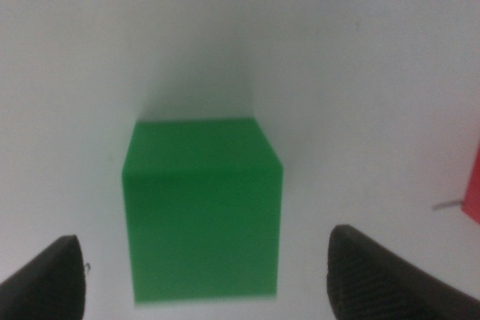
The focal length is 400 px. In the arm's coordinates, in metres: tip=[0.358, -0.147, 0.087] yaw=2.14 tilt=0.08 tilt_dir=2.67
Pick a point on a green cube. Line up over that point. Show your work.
Green cube: pixel (204, 211)
Spot straight below the gripper: (211, 251)
Gap right in the image: about -0.002 m
Gap up in the image: about 0.014 m
Image right, in the arm's axes = (cos(yaw), sin(yaw)) = (cos(2.14), sin(2.14)) = (-0.539, 0.842)
Image up, in the arm's axes = (-sin(yaw), cos(yaw)) = (-0.842, -0.539)
Move = gap right * image right + gap up * image up = -0.002 * (-0.539, 0.842) + 0.014 * (-0.842, -0.539) = (-0.011, -0.009) m
New position = tip + move = (0.358, -0.147) + (-0.011, -0.009) = (0.347, -0.156) m
Length of the move = sqrt((-0.011)^2 + (-0.009)^2) = 0.014 m
Lined up before the move (within 0.02 m)? 0.014 < 0.02, so yes
